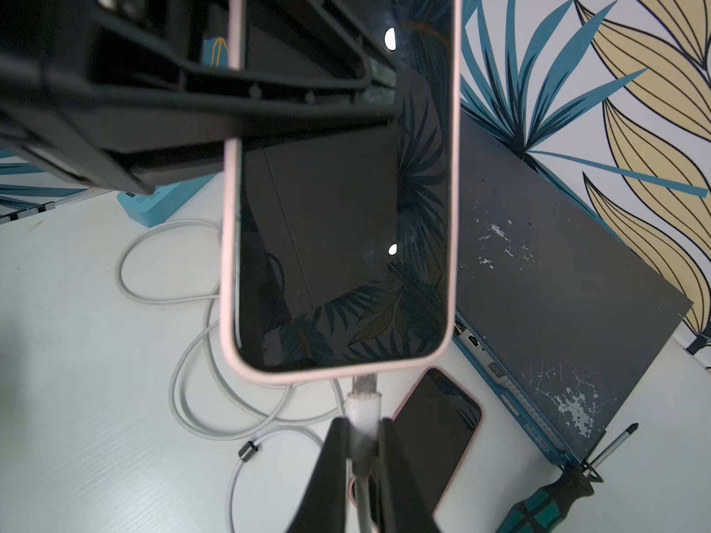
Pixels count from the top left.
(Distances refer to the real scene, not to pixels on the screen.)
**Quick check: how far is the point at (x=307, y=512) from the point at (x=41, y=345)?**
Roughly 407 millimeters.

**Quick check: how far is the point at (x=289, y=296) from the point at (x=586, y=65)?**
Roughly 511 millimeters.

**Quick check: how far is the point at (x=689, y=223) from the point at (x=644, y=473)?**
Roughly 283 millimeters.

